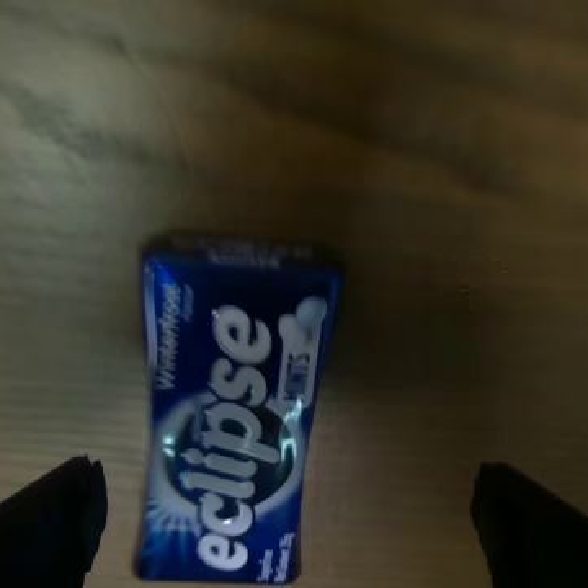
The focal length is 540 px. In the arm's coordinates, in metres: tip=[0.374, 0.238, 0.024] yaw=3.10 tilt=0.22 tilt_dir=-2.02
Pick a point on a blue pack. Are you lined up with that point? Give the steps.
Blue pack: pixel (239, 407)
Going straight down, the gripper lands at: (293, 432)
Gap right in the image ~ -0.011 m
Gap up in the image ~ 0.006 m
Image right, in the arm's axes = (cos(yaw), sin(yaw)) = (cos(3.10), sin(3.10)) = (-0.999, 0.042)
Image up, in the arm's axes = (-sin(yaw), cos(yaw)) = (-0.042, -0.999)
Move = gap right * image right + gap up * image up = -0.011 * (-0.999, 0.042) + 0.006 * (-0.042, -0.999) = (0.011, -0.006) m
New position = tip + move = (0.374, 0.238) + (0.011, -0.006) = (0.385, 0.232) m
Length of the move = sqrt(0.011**2 + (-0.006)**2) = 0.013 m
Lined up (within 0.02 m)? 0.013 < 0.02, so yes
